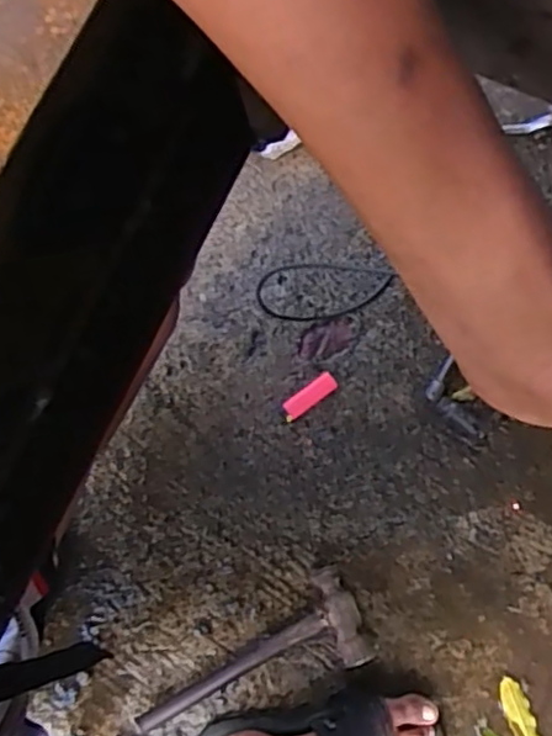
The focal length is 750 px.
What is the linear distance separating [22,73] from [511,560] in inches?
30.52

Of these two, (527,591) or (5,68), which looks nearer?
(5,68)

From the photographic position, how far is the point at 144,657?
83.8cm

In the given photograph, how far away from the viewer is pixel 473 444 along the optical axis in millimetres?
856

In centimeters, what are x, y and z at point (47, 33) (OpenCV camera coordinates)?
(-5.9, -8.6, 20.1)

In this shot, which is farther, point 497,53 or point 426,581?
point 426,581

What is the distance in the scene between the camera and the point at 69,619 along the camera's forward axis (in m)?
0.852

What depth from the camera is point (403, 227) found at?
0.637ft

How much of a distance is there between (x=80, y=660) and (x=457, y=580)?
0.427m

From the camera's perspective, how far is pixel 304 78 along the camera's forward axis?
184 millimetres

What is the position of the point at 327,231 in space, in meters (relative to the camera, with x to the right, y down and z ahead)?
(0.063, -0.166, 0.920)

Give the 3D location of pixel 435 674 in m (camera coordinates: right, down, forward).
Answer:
(0.176, 0.339, 0.814)

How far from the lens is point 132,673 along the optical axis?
2.741 feet

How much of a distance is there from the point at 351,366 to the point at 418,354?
0.080 metres

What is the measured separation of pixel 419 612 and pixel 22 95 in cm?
75.4

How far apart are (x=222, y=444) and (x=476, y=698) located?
1.313 feet

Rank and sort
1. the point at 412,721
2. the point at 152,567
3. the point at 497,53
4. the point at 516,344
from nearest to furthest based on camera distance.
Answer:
the point at 516,344 < the point at 497,53 < the point at 412,721 < the point at 152,567

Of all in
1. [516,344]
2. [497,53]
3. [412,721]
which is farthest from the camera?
[412,721]

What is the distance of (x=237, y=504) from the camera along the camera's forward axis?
863 mm

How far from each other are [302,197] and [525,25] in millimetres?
682

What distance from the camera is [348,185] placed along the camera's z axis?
0.197 meters

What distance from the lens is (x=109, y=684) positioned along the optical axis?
2.740 feet

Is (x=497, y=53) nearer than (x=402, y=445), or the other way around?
(x=497, y=53)
